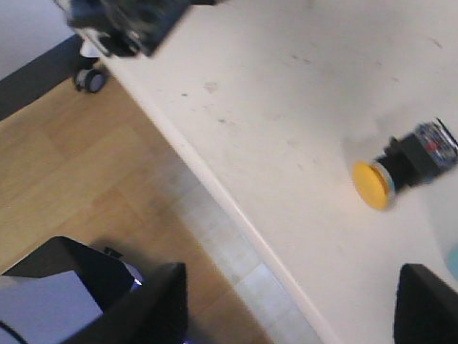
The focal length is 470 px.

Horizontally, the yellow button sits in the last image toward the right.
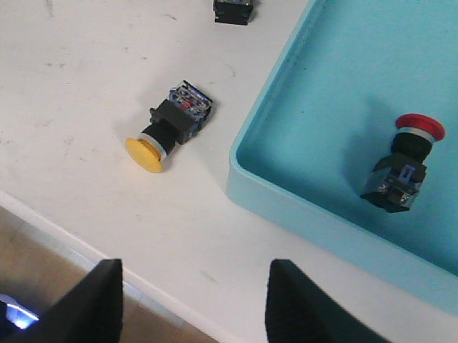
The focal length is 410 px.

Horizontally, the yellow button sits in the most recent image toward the left.
